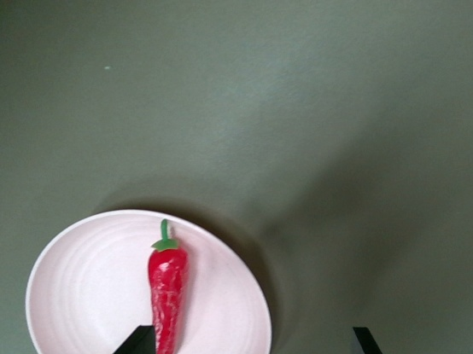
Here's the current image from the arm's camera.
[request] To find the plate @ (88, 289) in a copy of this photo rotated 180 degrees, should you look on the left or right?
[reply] Right
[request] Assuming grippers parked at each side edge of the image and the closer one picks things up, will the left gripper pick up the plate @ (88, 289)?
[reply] Yes
